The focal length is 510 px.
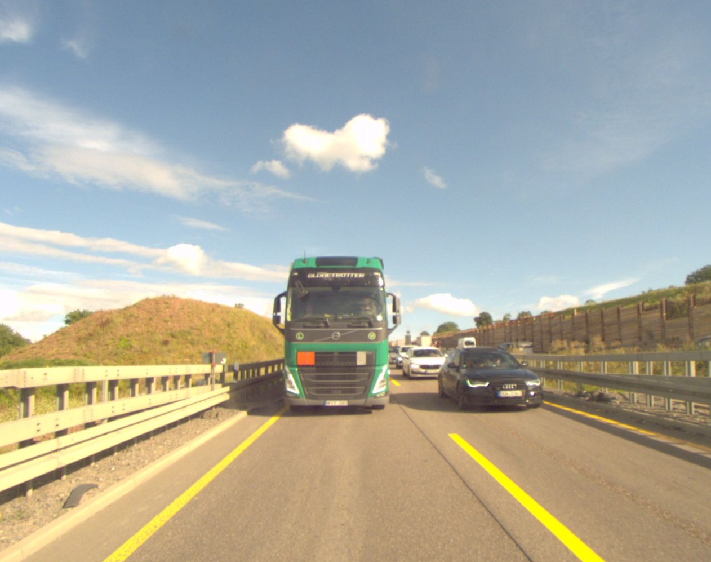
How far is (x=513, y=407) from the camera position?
41.6ft

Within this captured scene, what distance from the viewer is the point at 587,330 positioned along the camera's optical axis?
49056 millimetres

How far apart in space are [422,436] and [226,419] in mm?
4814

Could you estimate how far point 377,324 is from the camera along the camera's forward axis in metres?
11.8

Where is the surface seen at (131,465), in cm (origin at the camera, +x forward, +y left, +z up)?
(690, 315, -258)

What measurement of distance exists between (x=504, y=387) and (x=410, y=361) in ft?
38.3

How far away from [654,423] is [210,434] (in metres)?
8.31

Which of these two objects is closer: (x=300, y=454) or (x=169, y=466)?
(x=169, y=466)

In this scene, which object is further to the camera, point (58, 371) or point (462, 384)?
point (58, 371)

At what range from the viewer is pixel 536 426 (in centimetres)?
981

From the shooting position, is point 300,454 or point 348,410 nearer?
point 300,454

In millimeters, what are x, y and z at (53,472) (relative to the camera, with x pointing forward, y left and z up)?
(4974, 3074, -1929)

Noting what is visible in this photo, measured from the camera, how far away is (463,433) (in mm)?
9326

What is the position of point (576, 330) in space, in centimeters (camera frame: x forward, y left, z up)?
(5158, -2213, -506)

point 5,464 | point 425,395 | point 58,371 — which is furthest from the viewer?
point 58,371

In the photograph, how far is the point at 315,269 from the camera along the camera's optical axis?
459 inches

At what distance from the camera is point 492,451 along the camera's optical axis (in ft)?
25.2

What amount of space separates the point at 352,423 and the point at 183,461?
4.34m

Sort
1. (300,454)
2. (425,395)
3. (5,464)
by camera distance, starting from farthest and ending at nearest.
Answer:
(425,395)
(300,454)
(5,464)

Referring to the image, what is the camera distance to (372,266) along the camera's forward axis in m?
12.9

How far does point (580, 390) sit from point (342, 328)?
22.9ft

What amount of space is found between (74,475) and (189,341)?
71.7m

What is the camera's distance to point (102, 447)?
5.99m
